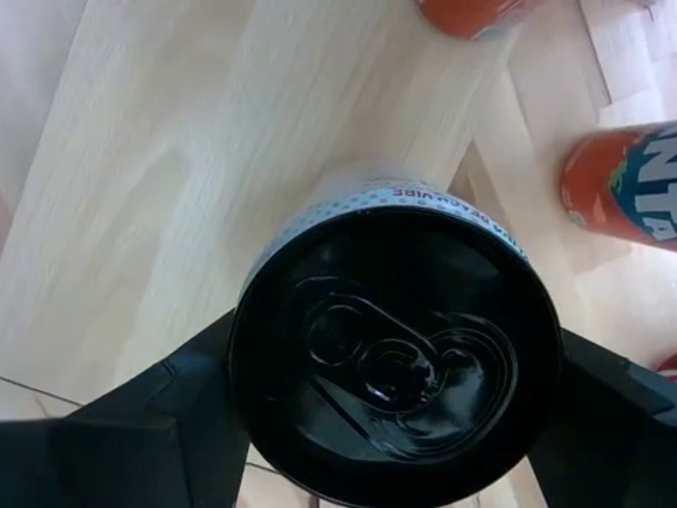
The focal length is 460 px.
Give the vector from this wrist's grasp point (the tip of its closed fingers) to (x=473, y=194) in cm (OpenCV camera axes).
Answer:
(7.2, -5.6, 17.8)

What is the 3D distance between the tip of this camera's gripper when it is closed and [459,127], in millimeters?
158

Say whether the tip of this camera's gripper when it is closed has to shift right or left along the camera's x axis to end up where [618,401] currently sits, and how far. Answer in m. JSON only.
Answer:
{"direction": "right", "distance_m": 0.027}

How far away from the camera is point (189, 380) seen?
0.069 m

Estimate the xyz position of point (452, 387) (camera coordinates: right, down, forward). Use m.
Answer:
(0.020, 0.023, 0.079)

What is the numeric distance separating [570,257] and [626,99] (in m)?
0.104

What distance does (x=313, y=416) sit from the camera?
8.1 centimetres

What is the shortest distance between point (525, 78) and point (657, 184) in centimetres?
11.2

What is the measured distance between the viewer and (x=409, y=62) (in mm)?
227

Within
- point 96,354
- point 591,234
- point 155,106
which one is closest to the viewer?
point 155,106

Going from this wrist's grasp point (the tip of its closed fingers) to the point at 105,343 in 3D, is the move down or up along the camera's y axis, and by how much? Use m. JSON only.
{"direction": "down", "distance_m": 0.029}

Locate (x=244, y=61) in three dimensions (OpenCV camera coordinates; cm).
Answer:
(-4.5, -9.4, 22.3)

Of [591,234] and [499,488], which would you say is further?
[499,488]

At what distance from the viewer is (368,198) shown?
76 mm

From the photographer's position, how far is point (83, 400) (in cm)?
24.9

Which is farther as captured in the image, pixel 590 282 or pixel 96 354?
pixel 590 282

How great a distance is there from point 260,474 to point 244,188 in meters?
0.200

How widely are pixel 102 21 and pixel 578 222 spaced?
0.282m

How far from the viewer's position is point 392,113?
0.757ft

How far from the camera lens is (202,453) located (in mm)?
69

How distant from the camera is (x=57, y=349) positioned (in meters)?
0.243

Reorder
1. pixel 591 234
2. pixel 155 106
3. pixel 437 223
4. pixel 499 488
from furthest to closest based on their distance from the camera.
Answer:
pixel 499 488
pixel 591 234
pixel 155 106
pixel 437 223

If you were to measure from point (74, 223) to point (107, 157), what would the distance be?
0.125ft

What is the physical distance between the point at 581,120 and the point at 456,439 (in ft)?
0.877

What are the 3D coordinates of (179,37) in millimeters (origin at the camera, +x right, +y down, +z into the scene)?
(-76, -104, 219)

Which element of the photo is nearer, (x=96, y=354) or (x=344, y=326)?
(x=344, y=326)

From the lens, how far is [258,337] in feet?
0.256
